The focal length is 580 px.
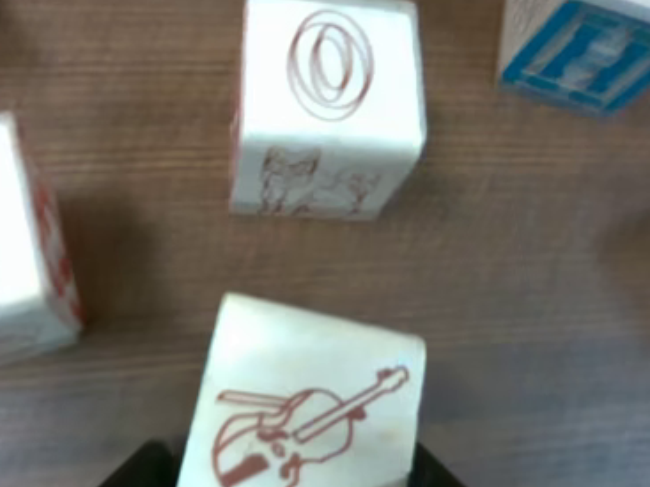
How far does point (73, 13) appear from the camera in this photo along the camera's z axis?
0.125 m

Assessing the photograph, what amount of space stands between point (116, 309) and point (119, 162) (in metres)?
0.031

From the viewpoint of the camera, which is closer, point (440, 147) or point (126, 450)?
point (126, 450)

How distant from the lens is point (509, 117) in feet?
0.461

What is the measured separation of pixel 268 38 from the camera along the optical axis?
0.096 meters

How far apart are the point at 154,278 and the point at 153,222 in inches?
0.46

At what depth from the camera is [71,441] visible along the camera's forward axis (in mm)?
96

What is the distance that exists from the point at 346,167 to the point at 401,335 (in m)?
0.031

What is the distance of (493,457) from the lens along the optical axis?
0.366 ft

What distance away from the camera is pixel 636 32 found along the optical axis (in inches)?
4.83

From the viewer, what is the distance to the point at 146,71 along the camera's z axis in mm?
124

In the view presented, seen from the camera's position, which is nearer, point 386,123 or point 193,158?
point 386,123

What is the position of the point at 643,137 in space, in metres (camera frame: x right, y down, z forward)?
(0.078, -0.026, 0.148)

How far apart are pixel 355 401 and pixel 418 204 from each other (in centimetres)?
5.5

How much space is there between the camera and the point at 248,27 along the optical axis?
0.315 feet

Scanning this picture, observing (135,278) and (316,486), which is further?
(135,278)

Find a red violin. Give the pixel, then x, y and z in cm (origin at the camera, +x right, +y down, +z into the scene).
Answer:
(303, 417), at (-0.3, 2.5, 8.3)

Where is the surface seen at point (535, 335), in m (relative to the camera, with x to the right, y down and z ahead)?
(0.044, 0.019, 0.122)
